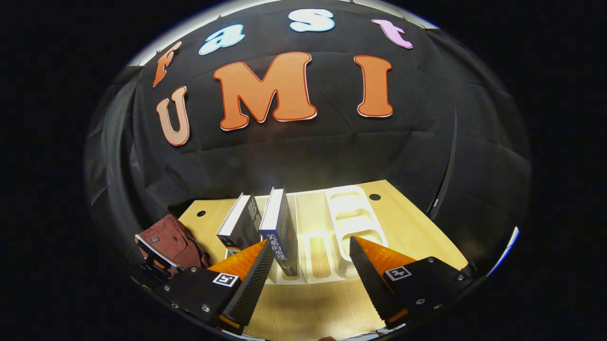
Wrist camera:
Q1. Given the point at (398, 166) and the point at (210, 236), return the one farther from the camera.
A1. point at (398, 166)

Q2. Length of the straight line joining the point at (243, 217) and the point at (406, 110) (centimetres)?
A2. 76.8

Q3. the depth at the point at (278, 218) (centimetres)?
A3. 27.6

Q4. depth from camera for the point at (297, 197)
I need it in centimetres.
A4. 43.3

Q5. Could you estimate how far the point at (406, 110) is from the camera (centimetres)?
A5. 52.2

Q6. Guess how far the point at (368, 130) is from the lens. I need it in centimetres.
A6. 57.7

